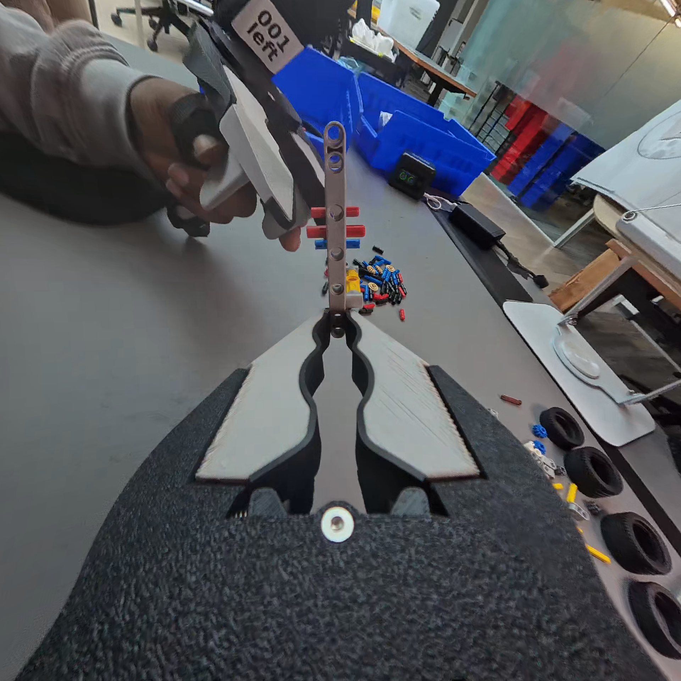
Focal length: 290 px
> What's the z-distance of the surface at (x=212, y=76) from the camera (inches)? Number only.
5.6
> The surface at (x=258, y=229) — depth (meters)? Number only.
0.322
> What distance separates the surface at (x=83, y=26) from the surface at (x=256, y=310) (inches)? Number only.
9.2
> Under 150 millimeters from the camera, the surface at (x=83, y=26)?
no
